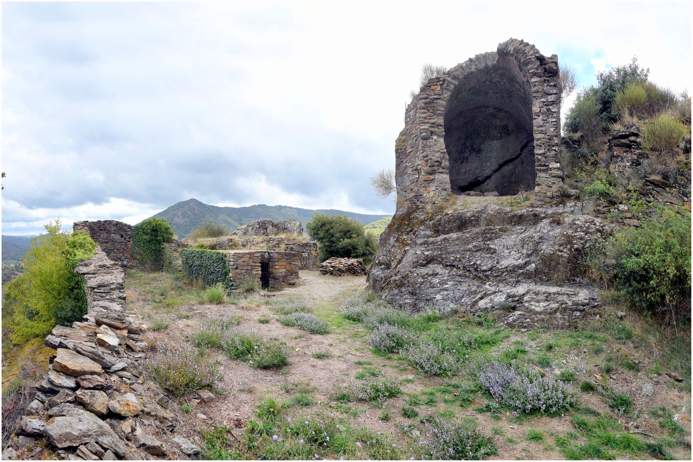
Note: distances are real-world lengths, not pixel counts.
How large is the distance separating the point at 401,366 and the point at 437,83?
928cm

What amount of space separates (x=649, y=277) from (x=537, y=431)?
3.77 metres

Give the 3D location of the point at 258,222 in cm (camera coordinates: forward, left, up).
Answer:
(2692, 664, 63)

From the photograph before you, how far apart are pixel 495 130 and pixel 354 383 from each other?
41.2 feet

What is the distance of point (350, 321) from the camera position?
9180mm

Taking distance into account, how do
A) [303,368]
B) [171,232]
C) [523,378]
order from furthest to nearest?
[171,232] → [303,368] → [523,378]

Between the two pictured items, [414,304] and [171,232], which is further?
[171,232]

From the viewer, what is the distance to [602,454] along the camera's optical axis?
144 inches

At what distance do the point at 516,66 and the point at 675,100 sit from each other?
449 cm

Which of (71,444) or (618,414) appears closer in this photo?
(71,444)

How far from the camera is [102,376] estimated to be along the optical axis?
12.2 ft

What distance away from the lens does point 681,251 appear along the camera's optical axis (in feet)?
17.3

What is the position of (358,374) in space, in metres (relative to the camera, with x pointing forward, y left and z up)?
(5.66, -0.19, -2.28)

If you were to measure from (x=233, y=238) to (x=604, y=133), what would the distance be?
67.8ft

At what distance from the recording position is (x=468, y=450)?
3650 millimetres

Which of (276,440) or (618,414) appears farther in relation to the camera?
(618,414)

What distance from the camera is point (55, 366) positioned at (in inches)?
140

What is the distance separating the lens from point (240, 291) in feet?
42.7

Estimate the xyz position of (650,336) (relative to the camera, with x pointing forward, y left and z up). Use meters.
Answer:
(5.57, -4.75, -1.65)

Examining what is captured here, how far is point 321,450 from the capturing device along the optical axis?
3639 millimetres

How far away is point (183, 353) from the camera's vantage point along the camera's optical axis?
5.08 metres

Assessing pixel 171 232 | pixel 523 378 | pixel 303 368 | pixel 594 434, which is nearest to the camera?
pixel 594 434

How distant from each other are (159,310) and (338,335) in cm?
504
